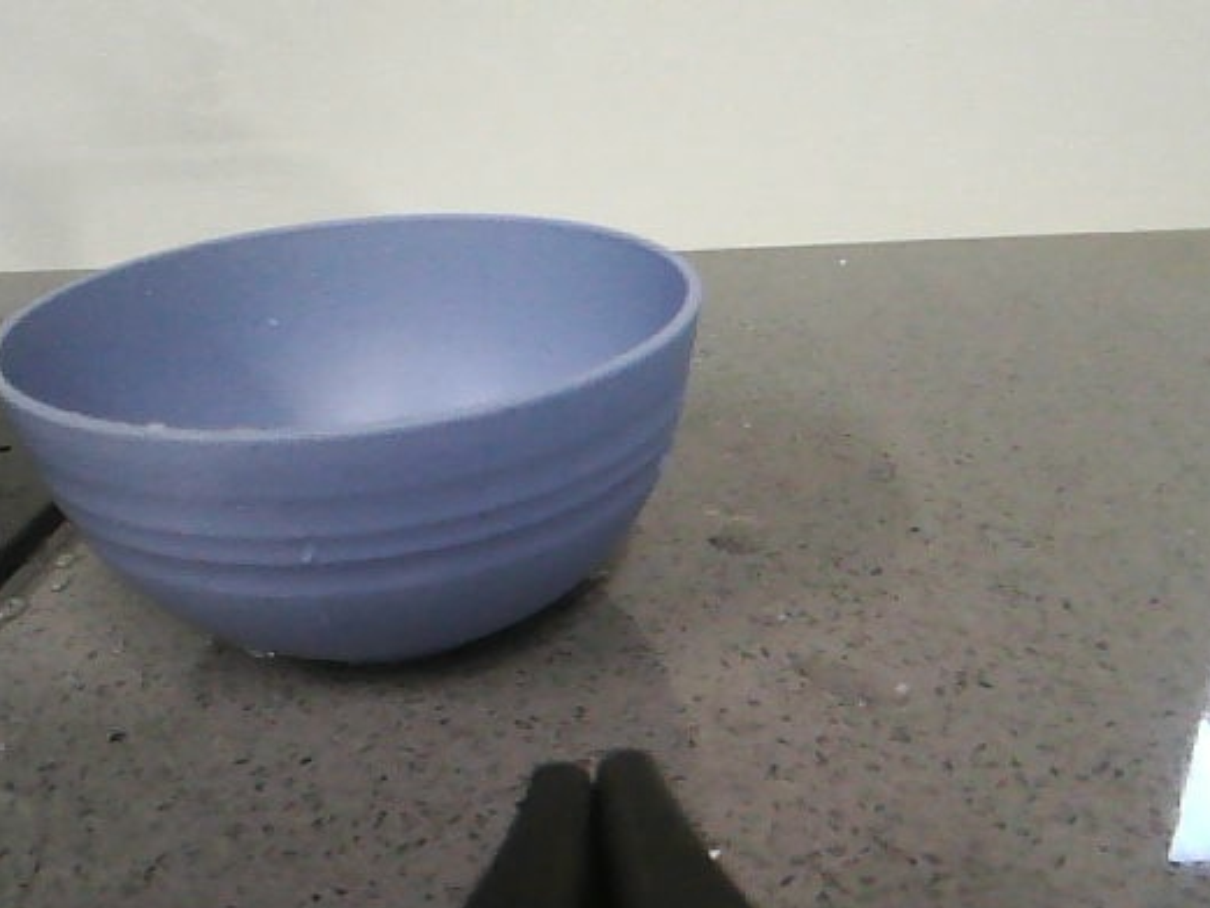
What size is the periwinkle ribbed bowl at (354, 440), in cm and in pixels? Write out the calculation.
Actual size ~ 12.1 cm
Edges: (39, 465), (675, 416)
Size in the image = sqrt((675 - 39)**2 + (465 - 416)**2) = 638 px
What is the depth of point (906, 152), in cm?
53.5
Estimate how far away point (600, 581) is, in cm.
27.9
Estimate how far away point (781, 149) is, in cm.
53.6
